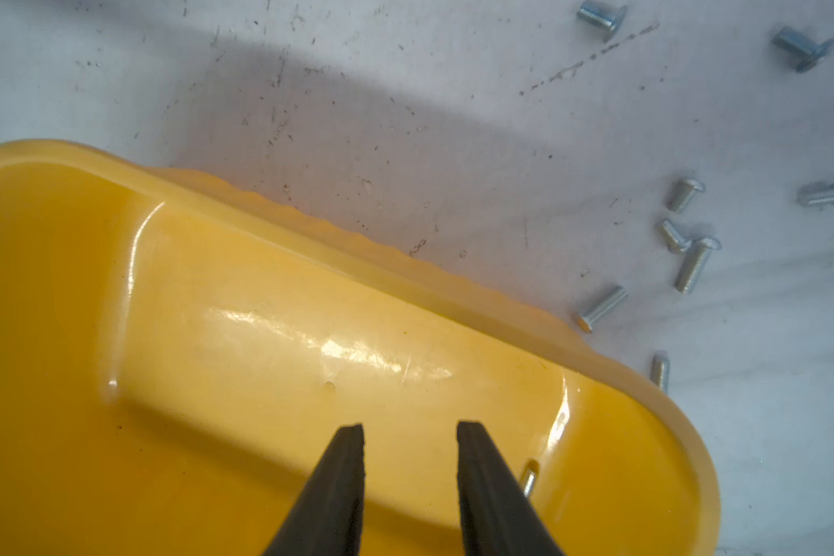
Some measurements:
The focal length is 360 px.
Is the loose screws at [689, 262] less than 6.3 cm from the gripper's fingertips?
No
